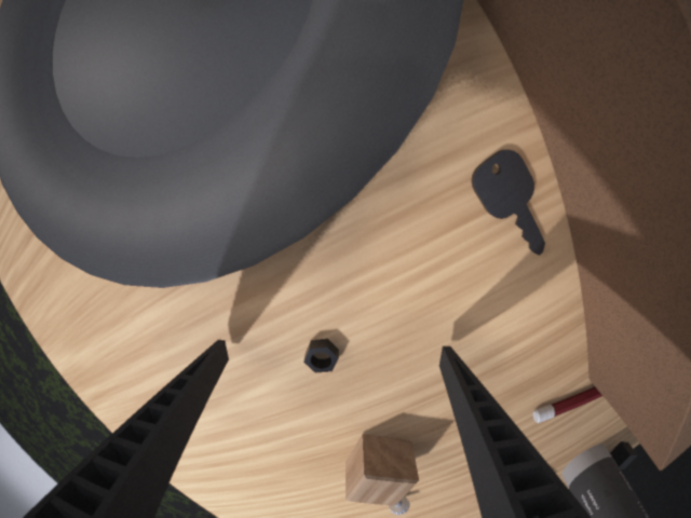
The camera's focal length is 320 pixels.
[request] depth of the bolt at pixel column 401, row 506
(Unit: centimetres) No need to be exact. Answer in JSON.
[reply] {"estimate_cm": 17}
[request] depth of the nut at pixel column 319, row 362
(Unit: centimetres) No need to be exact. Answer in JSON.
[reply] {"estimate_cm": 13}
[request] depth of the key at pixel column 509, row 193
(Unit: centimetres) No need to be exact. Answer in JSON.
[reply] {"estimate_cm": 11}
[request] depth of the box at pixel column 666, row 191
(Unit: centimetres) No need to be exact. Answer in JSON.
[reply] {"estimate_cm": 5}
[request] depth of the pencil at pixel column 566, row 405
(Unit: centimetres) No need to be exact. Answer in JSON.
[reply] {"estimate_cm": 14}
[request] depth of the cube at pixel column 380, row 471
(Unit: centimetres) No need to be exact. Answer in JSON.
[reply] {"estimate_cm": 13}
